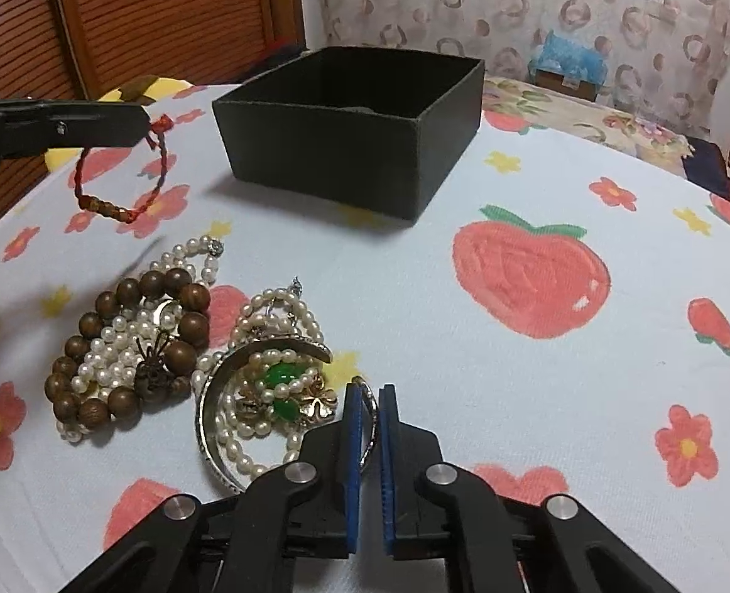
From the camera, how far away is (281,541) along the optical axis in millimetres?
60

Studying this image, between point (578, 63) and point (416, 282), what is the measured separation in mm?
1938

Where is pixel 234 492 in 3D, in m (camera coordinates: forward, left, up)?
(0.109, 0.042, -0.063)

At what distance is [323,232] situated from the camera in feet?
0.64

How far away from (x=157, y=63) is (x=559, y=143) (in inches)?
40.72

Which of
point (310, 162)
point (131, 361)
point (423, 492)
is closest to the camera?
point (423, 492)

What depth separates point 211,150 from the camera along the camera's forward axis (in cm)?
27.4

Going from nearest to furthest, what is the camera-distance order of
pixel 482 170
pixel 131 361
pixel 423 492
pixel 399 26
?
pixel 423 492
pixel 131 361
pixel 482 170
pixel 399 26

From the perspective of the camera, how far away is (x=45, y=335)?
16.3cm

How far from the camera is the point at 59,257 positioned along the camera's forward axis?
208 mm

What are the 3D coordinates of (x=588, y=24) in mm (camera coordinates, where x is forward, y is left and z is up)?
(1293, -1078, 1326)

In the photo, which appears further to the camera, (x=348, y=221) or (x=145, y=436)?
(x=348, y=221)

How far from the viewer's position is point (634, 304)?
15.1cm

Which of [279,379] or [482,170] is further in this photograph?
[482,170]

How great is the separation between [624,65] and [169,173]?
81.06 inches

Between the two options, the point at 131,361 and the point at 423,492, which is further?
the point at 131,361

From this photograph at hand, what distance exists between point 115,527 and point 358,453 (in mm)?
103

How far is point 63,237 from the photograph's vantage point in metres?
0.22

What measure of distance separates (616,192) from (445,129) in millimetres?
127

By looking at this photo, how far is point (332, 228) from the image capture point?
19.7cm

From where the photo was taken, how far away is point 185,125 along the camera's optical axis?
1.056 ft

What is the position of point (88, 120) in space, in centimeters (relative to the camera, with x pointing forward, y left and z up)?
(11.0, 10.8, 6.9)

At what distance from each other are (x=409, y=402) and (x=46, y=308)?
0.708ft
